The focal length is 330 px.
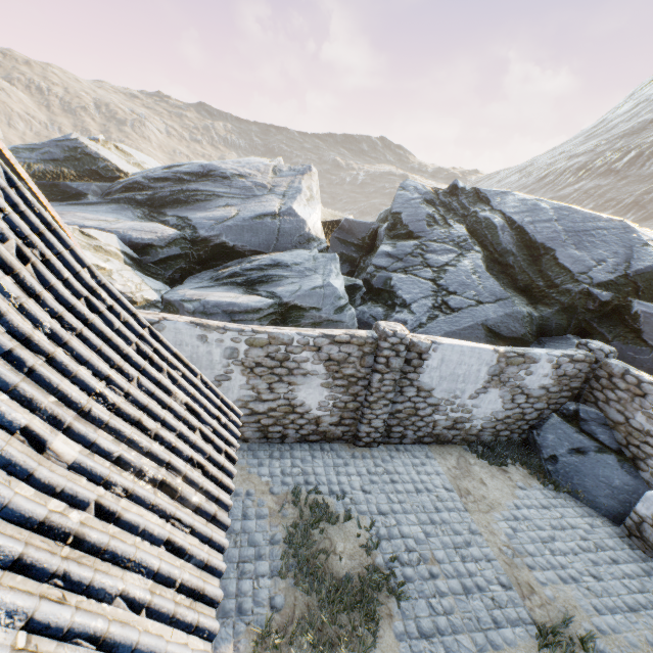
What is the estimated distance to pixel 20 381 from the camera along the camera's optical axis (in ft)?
6.77

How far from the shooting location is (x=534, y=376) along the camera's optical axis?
28.1 ft

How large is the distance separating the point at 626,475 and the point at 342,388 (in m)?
7.05

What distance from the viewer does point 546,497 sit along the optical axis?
7.83 meters

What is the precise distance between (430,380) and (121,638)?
23.9ft

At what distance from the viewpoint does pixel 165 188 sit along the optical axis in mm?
18058

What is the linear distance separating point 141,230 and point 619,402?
54.7 ft

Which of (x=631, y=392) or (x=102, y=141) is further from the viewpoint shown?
(x=102, y=141)

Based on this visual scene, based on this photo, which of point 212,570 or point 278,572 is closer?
point 212,570

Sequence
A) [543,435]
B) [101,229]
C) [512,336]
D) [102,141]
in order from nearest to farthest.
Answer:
[543,435], [512,336], [101,229], [102,141]

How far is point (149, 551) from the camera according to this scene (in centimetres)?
218

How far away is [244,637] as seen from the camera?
4.51 m

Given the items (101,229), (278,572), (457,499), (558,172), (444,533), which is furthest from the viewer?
(558,172)

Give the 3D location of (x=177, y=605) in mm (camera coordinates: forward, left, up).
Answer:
(2081, 952, -1780)

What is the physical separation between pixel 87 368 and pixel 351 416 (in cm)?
630

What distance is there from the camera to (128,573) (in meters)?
1.99

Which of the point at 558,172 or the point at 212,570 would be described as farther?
the point at 558,172

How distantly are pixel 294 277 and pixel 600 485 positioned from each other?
10.5 metres

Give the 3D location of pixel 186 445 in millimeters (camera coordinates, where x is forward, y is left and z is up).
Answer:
(3060, 1313, -1111)

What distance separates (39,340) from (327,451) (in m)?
6.77

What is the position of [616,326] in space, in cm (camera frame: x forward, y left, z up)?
(1026, -909, 0)

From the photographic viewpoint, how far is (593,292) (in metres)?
10.5

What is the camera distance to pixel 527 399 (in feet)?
29.0
